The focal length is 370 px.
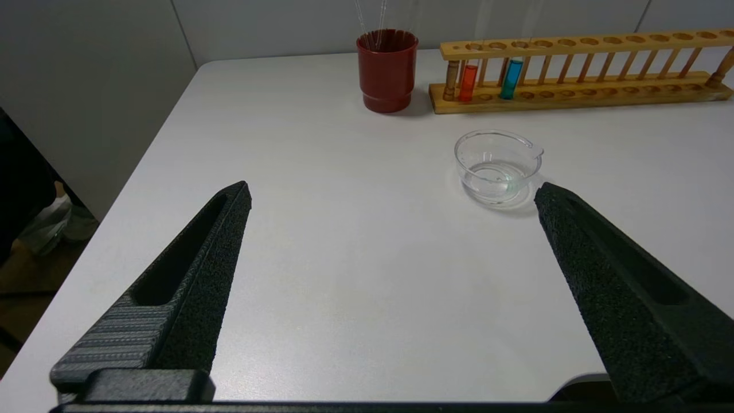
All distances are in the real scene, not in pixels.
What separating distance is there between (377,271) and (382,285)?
0.053ft

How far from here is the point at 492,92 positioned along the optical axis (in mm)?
524

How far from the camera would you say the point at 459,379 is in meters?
0.269

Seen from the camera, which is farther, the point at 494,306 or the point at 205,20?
the point at 205,20

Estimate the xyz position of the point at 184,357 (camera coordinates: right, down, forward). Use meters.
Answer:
(-0.037, 0.032, 0.077)

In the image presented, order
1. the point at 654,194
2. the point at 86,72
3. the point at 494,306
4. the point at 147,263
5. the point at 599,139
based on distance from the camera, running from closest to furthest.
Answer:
the point at 494,306 → the point at 147,263 → the point at 654,194 → the point at 599,139 → the point at 86,72

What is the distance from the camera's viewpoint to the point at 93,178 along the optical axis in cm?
90.0

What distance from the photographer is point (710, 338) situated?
0.066 meters

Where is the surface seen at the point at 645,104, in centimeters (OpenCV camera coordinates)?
(39.0, -13.8, 50.6)

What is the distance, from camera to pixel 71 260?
4.467 ft

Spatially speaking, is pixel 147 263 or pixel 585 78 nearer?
pixel 147 263

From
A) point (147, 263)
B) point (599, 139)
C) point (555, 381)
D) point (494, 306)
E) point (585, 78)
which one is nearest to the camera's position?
point (555, 381)

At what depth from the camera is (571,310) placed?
30.4 cm

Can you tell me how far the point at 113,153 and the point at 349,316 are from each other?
0.802 meters

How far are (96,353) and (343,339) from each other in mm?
246

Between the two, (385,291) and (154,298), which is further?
(385,291)

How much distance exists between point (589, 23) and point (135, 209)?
772mm

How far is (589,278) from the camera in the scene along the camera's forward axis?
0.307 feet

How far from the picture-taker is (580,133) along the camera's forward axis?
0.462 metres

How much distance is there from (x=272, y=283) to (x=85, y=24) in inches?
24.90

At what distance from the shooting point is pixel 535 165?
0.420 m

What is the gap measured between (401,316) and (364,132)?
10.26 inches

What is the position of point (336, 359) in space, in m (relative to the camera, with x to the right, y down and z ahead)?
(-0.020, 0.120, 0.284)
